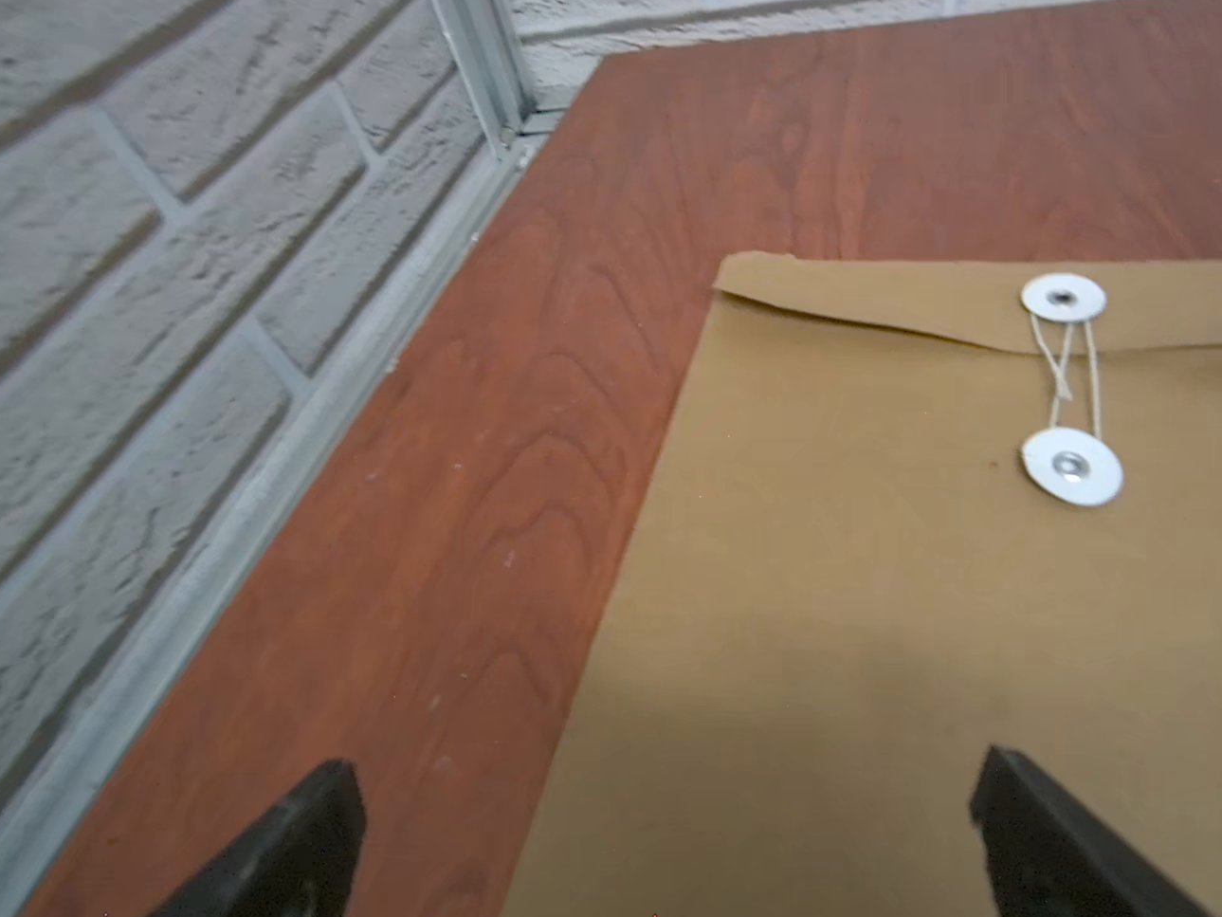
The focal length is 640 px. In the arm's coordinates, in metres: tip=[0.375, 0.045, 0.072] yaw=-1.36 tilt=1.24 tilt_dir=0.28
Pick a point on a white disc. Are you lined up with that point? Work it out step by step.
White disc: at (1073, 464)
Where the gripper would land if lowered vertically: (730, 866)
Error right in the image: about 0.102 m
Error up in the image: about 0.084 m
Image right, in the arm's axes = (cos(yaw), sin(yaw)) = (cos(-1.36), sin(-1.36)) = (0.209, -0.978)
Image up, in the arm's axes = (-sin(yaw), cos(yaw)) = (0.978, 0.209)
Move = error right * image right + error up * image up = 0.102 * (0.209, -0.978) + 0.084 * (0.978, 0.209) = (0.103, -0.082) m
Goal = tip + move = (0.375, 0.045) + (0.103, -0.082) = (0.478, -0.037) m
Length of the move = sqrt(0.103^2 + (-0.082)^2) = 0.132 m
Lined up (within 0.02 m)? 0.132 >= 0.02, so no
